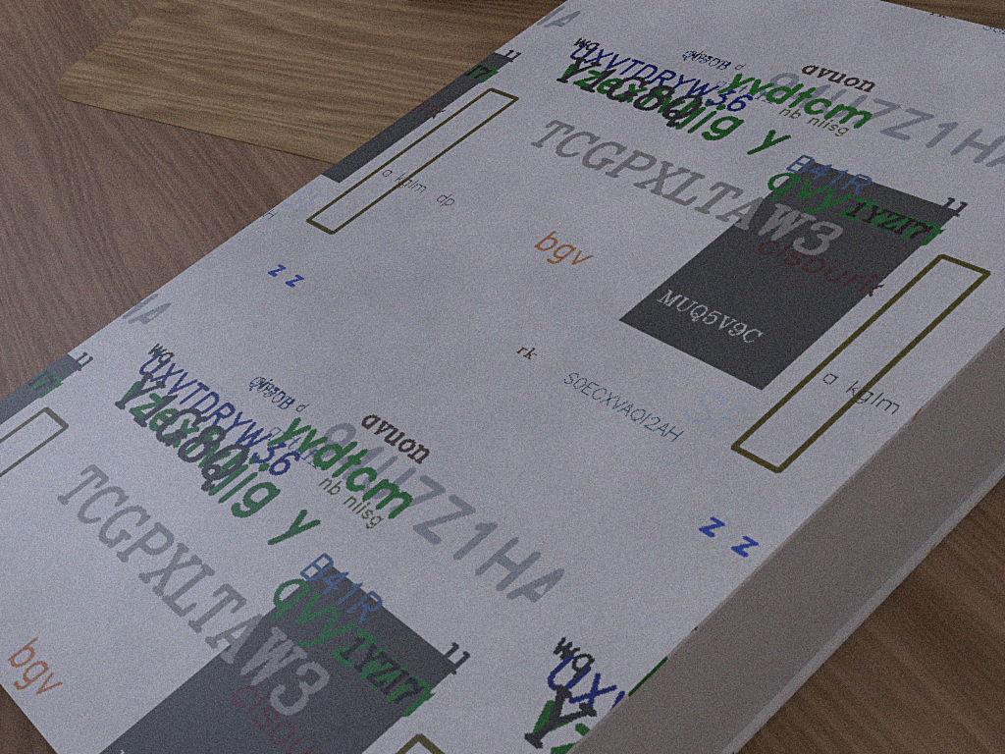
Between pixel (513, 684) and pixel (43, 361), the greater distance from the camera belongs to pixel (43, 361).
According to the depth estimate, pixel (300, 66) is 45.1cm from the camera.
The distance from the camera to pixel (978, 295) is 24.9cm.
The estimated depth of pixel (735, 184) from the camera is 29.0cm.
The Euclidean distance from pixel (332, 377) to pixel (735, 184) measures 8.8cm.
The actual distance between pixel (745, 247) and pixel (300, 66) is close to 21.8cm.
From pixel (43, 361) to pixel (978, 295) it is 23.2cm.
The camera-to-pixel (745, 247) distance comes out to 27.5cm.
